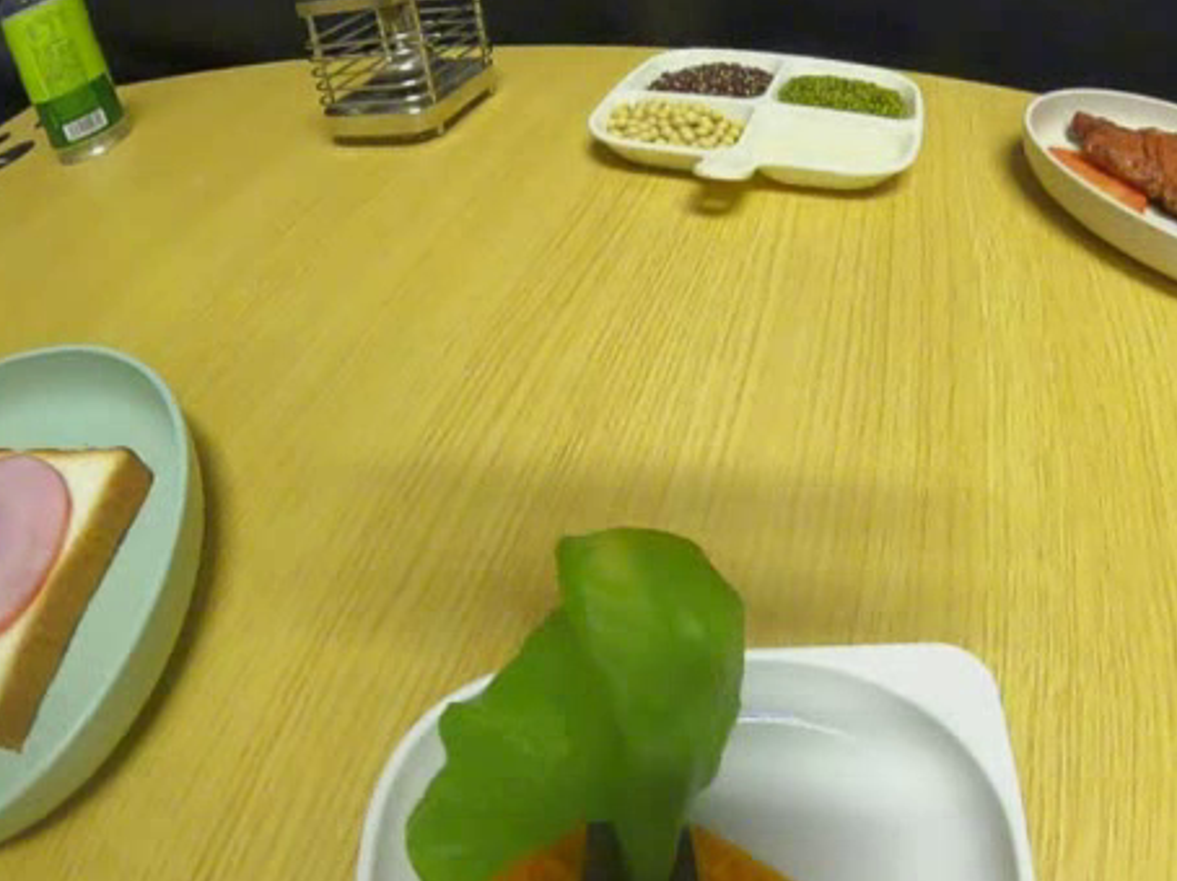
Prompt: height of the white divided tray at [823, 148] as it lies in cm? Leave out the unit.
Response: 1.9

